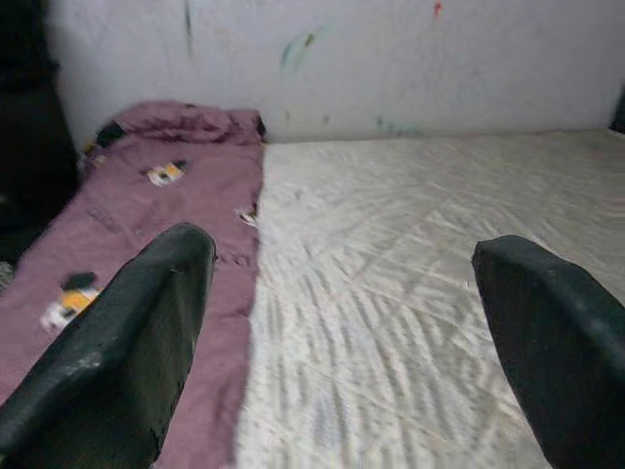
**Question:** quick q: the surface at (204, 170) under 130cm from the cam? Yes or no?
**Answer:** yes

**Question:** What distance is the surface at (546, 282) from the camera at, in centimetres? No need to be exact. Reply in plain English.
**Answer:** The distance from the camera to the surface at (546, 282) is 7cm.

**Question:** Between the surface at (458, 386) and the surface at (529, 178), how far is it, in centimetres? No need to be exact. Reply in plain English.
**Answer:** The vector from the surface at (529, 178) to the surface at (458, 386) has a length of 76cm.

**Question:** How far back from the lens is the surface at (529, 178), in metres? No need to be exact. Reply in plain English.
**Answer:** In camera coordinates, the surface at (529, 178) has a depth of 1.07m.

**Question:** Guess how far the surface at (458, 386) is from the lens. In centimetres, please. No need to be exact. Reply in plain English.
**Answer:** The surface at (458, 386) lies at roughly 52cm from the camera.

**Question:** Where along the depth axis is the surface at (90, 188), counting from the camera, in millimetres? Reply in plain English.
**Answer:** The z-distance from the camera to the surface at (90, 188) is 954mm.

